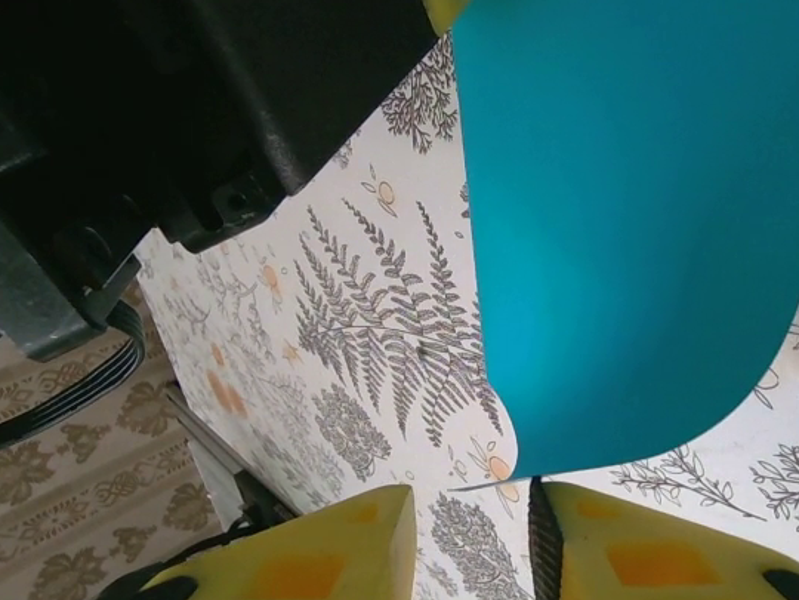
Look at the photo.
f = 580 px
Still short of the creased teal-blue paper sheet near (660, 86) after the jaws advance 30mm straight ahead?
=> Yep.
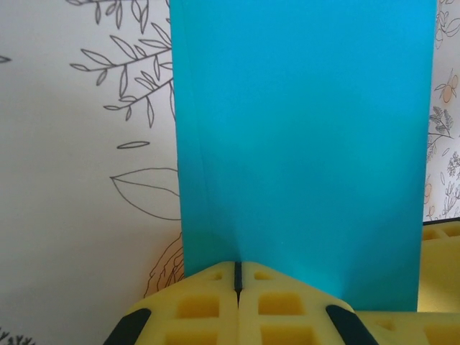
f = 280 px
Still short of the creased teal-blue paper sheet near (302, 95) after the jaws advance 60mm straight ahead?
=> Nope.
